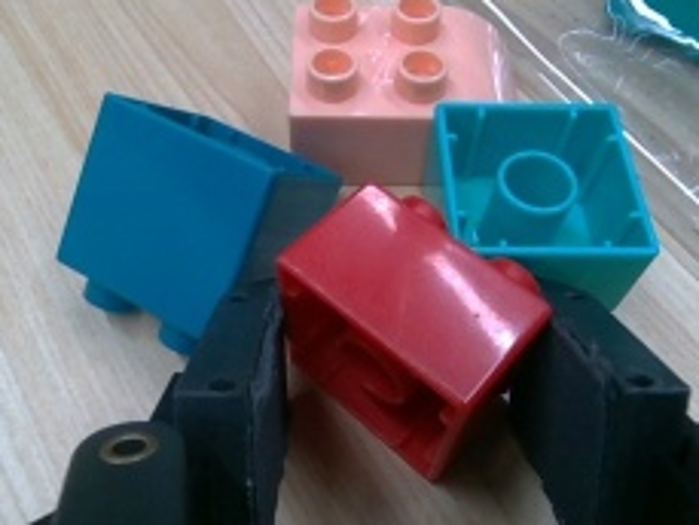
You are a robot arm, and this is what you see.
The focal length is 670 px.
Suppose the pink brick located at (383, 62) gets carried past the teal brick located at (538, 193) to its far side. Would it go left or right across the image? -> right
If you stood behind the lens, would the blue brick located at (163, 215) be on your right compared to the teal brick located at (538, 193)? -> no
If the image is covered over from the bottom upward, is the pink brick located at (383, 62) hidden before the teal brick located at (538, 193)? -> no
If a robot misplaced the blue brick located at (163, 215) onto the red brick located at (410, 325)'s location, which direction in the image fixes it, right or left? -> left
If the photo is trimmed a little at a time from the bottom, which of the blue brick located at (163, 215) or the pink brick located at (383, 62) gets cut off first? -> the blue brick
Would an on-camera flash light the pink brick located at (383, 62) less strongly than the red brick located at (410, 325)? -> yes
